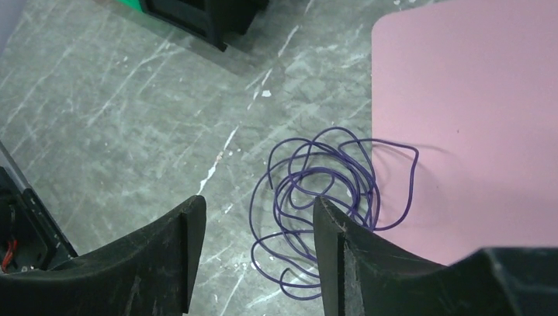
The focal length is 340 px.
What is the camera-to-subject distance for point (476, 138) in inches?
8.30

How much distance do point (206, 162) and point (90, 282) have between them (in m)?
0.254

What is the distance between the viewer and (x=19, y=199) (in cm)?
42.5

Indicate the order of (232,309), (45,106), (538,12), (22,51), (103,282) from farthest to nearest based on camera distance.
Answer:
(22,51), (45,106), (232,309), (538,12), (103,282)

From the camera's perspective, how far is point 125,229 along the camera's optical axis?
337 millimetres

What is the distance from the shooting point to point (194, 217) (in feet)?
0.419

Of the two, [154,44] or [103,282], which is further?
[154,44]

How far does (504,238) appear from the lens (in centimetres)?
19.5

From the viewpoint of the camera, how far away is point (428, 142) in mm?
223

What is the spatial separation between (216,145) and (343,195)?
0.413 feet

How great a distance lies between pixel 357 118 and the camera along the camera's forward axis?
24.9 centimetres

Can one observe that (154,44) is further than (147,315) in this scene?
Yes

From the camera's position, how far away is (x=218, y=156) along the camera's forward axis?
301 millimetres

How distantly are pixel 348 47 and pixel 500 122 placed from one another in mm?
117

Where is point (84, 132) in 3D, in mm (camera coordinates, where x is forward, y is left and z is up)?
(401, 235, 31)

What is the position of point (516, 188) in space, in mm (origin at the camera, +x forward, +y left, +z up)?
(197, -138, -18)

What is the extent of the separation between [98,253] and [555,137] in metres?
0.233
